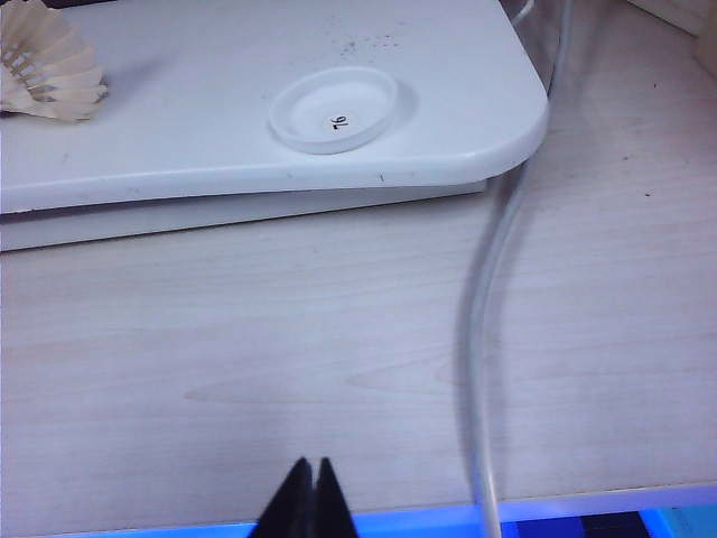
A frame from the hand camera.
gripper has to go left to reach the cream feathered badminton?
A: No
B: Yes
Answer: B: Yes
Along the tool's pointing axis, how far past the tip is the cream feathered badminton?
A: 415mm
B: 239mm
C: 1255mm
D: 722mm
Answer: B: 239mm
